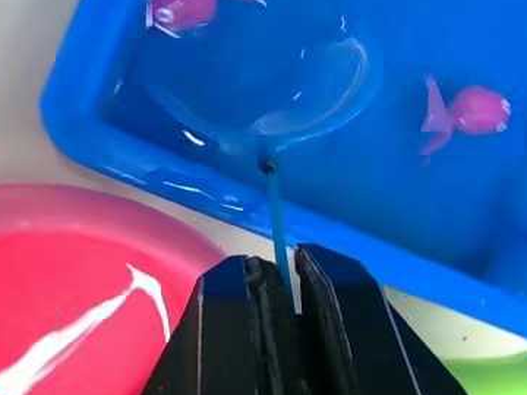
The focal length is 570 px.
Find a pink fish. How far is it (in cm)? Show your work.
Pixel: (479, 111)
Endpoints: (426, 115), (505, 125)
Apparent span = sqrt((505 - 426)^2 + (125 - 115)^2) = 80 px
Actual span ≈ 3.2 cm
Depth = focal length * actual span / apparent span = 570 * 3.2 / 80 = 22.8 cm
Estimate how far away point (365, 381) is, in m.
0.060
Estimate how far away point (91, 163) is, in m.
0.142
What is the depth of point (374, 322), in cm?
6.8
